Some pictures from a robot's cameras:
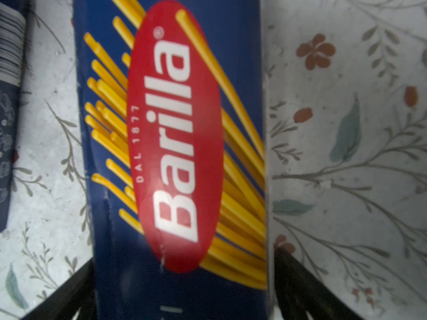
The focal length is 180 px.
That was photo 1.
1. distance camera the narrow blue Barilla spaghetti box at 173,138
roughly 2.4in
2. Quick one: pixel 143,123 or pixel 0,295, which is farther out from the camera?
pixel 0,295
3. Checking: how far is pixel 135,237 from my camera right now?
roughly 2.5in
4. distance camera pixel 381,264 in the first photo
roughly 4.0in
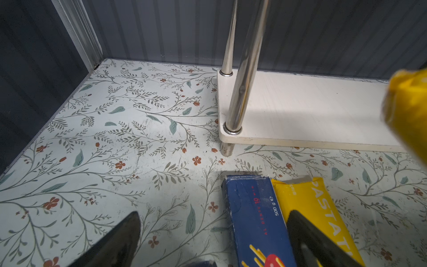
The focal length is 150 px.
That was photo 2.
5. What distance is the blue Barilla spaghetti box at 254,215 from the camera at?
roughly 7.5in
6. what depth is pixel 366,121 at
roughly 11.2in
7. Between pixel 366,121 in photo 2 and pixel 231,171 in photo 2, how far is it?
roughly 10.7in
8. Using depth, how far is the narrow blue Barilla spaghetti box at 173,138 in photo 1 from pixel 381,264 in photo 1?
roughly 4.7in
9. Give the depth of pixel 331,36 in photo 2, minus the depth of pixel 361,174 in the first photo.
15.2in
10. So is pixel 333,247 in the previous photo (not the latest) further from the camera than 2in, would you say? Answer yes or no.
yes
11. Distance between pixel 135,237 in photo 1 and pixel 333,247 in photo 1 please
roughly 3.9in
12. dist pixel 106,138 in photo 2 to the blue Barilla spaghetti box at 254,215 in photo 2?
roughly 11.2in
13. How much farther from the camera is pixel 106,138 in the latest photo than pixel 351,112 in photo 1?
7.3in
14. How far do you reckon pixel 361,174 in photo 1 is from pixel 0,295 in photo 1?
roughly 8.8in
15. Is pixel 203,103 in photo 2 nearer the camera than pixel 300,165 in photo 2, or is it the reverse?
pixel 300,165 in photo 2
